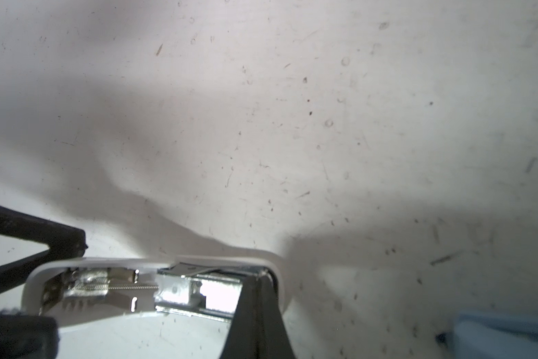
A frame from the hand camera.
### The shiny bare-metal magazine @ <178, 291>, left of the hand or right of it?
Left.

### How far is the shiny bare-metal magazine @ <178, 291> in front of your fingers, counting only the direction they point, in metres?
0.009 m.

